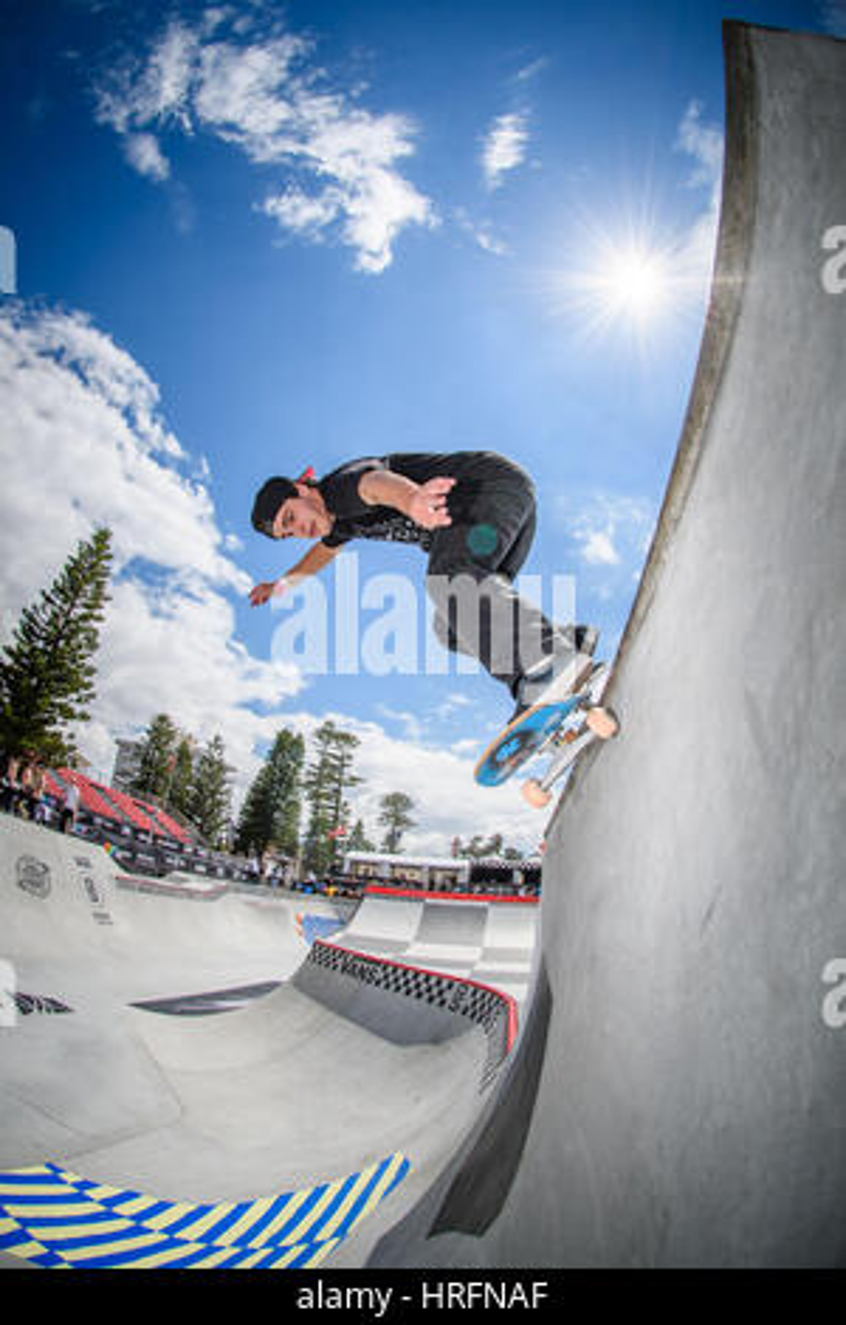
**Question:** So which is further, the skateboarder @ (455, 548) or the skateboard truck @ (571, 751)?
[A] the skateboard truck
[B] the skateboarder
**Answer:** B

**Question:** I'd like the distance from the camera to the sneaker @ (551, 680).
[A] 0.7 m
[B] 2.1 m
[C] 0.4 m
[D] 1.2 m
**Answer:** B

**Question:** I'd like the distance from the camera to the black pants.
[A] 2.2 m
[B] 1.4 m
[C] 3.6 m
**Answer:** A

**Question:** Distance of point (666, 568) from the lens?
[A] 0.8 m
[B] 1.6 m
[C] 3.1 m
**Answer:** B

